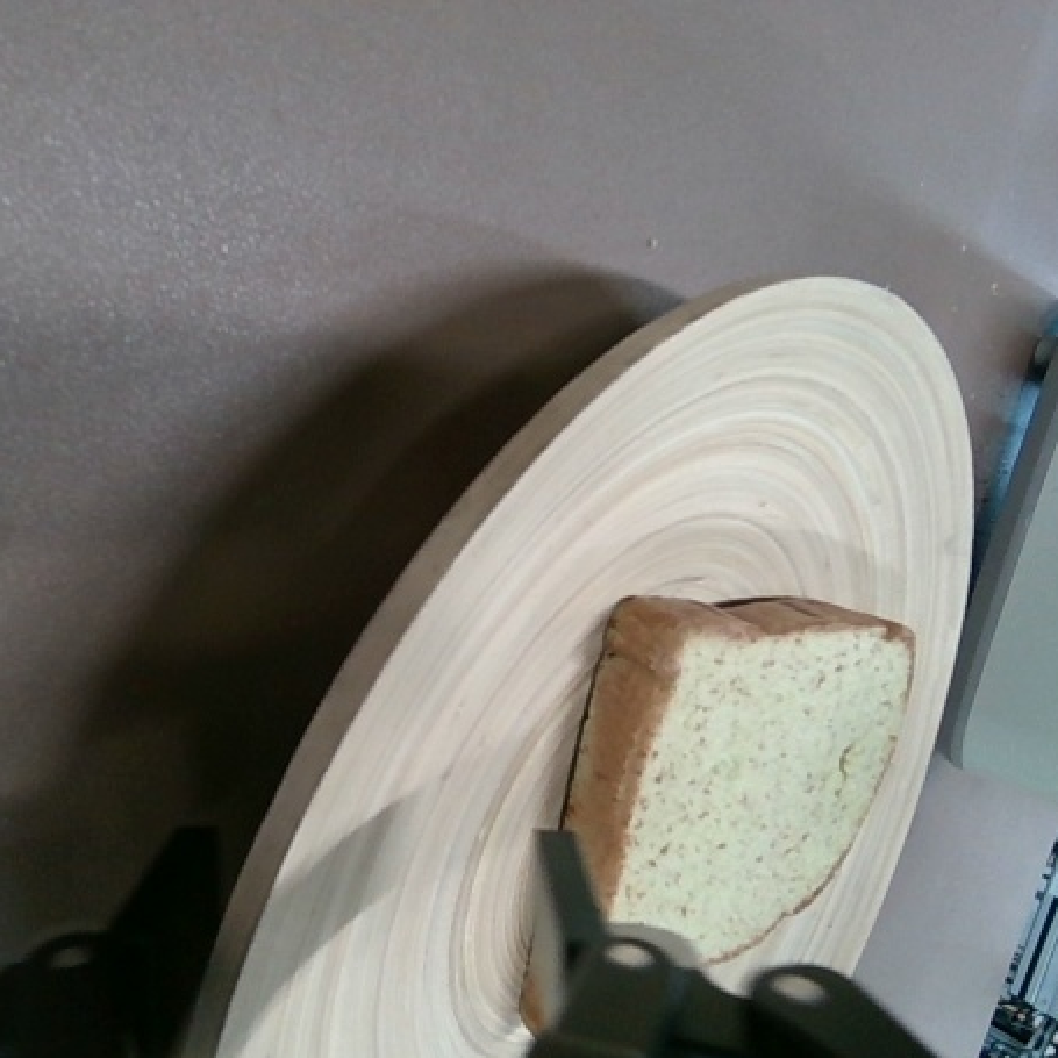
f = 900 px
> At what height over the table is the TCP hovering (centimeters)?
2.1
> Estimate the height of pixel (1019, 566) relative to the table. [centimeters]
2.3
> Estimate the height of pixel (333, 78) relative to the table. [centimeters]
0.0
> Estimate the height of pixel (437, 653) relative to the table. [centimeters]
3.5
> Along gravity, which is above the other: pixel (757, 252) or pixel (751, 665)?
pixel (751, 665)
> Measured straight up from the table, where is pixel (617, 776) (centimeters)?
3.2
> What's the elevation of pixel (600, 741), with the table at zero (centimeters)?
2.5
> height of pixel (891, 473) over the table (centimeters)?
3.4
